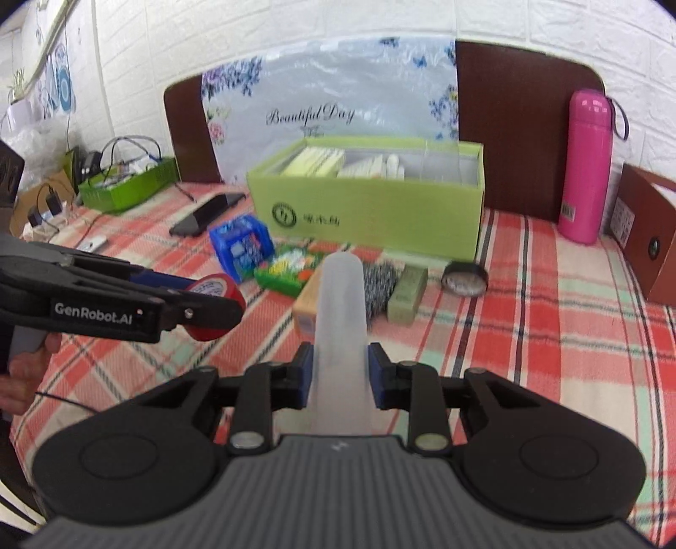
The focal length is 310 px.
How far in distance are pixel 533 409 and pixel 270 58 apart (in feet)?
1.844

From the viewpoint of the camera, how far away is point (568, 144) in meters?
0.294

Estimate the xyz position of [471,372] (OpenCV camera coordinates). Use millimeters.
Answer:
(41, 30, 87)

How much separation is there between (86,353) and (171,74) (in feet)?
2.078

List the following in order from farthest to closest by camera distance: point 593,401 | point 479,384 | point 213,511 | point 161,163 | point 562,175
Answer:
point 161,163, point 562,175, point 593,401, point 479,384, point 213,511

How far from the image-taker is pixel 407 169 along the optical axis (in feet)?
1.422

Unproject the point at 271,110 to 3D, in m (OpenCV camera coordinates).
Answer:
(-0.118, -0.284, 0.489)

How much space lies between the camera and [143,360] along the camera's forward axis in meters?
0.254

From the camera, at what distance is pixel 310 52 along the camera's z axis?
0.398 m

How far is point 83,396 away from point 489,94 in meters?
0.584

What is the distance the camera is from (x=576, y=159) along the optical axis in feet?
0.932

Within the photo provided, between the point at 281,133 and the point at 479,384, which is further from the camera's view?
the point at 281,133

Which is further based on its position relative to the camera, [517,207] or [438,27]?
[517,207]

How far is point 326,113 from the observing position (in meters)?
0.452

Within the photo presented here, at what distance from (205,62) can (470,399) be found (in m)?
0.706

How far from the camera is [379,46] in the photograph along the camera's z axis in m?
0.356

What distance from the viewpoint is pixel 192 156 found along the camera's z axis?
64.3 centimetres
